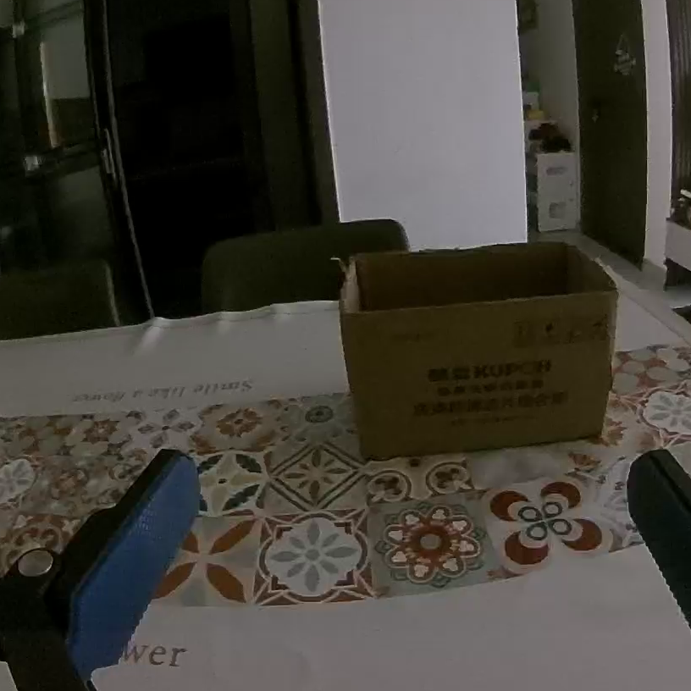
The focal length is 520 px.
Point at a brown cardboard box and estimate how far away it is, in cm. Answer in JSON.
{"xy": [487, 346], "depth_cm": 41.6}
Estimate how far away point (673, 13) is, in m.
2.102
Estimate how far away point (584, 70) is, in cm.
321.6
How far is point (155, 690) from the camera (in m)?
0.237
